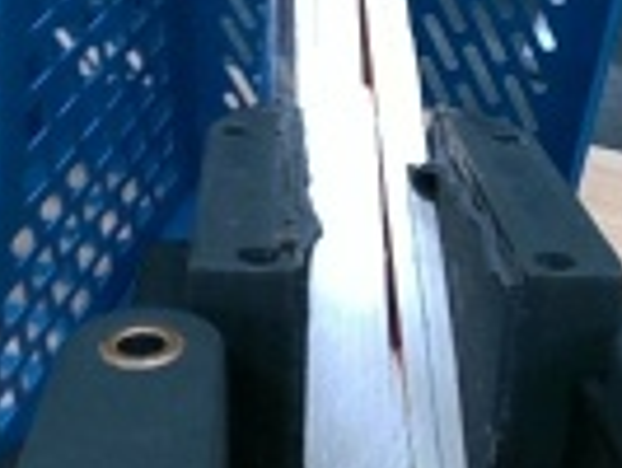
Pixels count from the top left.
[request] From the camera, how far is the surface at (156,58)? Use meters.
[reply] Depth: 0.393 m.
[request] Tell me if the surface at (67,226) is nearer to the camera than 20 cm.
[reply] no
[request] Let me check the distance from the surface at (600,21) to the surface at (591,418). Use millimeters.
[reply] About 297 mm apart.
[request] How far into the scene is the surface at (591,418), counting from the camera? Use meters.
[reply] It's roughly 0.079 m from the lens.
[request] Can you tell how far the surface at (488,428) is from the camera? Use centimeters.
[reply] Roughly 8.3 cm from the viewpoint.
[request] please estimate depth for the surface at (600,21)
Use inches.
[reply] Around 13.8 in.
